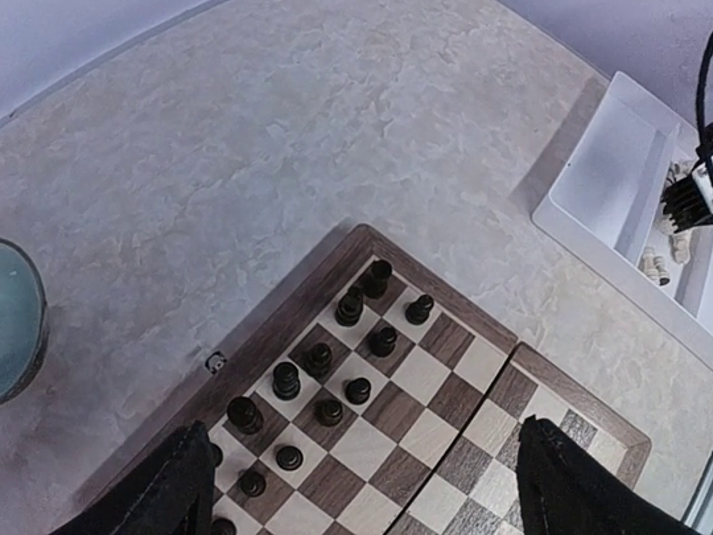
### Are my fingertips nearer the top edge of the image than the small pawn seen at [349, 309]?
No.

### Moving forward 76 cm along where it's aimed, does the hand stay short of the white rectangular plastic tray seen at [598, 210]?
No.

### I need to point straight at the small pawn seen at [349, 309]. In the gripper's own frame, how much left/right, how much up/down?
To line the gripper up with the small pawn seen at [349, 309] in its own frame, it should move 0.6 cm left and 9.0 cm down.

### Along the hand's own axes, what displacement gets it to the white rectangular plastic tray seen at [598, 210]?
Move the gripper 23.4 cm right, 8.7 cm down and 31.1 cm forward.

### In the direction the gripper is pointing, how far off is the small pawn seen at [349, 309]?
That'd be 17.1 cm.

